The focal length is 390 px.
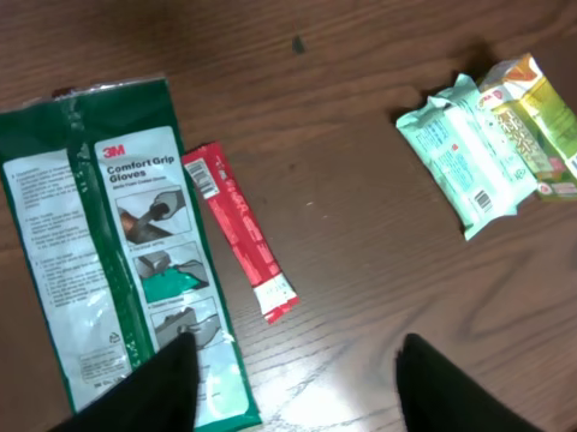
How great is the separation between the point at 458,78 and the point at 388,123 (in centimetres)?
7.5

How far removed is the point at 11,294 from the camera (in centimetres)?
30.7

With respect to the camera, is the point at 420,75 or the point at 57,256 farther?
the point at 420,75

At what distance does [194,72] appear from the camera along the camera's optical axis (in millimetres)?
325

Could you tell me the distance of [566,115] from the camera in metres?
0.313

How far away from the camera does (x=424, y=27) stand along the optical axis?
35.6 cm

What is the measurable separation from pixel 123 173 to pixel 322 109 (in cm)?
17.4

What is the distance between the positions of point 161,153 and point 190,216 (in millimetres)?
56

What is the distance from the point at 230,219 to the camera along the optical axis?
32.2 cm

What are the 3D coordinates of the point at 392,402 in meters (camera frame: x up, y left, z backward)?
(-0.173, -0.096, -0.357)

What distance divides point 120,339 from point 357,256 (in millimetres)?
207

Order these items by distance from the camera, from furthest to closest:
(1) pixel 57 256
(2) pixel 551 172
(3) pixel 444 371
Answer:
(2) pixel 551 172 → (1) pixel 57 256 → (3) pixel 444 371

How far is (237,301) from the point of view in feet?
1.092

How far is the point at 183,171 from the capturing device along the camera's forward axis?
0.322 m

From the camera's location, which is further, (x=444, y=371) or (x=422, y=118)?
(x=422, y=118)

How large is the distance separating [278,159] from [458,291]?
210mm

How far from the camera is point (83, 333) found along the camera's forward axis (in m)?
0.305

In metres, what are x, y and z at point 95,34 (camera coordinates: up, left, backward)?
(0.146, 0.155, -0.313)

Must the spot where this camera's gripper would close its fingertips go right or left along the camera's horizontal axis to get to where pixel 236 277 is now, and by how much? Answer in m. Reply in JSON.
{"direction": "left", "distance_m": 0.045}

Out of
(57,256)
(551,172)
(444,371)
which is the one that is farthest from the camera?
(551,172)

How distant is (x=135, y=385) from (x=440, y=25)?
1.293 ft

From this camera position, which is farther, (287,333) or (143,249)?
(287,333)

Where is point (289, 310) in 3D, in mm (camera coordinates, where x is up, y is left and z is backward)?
(-82, -1, -341)

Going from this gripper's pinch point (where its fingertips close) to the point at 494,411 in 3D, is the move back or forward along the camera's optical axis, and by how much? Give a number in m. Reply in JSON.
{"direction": "back", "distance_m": 0.036}

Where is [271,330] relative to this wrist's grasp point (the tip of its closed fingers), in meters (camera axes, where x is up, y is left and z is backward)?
(-0.066, 0.016, -0.243)

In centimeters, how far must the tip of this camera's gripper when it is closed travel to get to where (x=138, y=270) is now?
24.3

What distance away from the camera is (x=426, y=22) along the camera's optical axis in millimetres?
356
